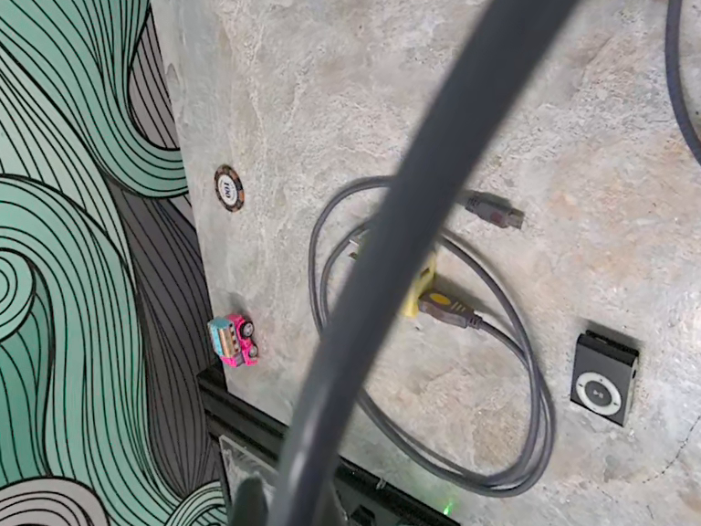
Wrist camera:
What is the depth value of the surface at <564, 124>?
32.0 centimeters.

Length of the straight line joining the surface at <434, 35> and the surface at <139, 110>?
35.1 centimeters.

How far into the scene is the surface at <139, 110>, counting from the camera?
58.4 centimeters.

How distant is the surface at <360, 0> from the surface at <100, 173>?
32.3 centimeters.

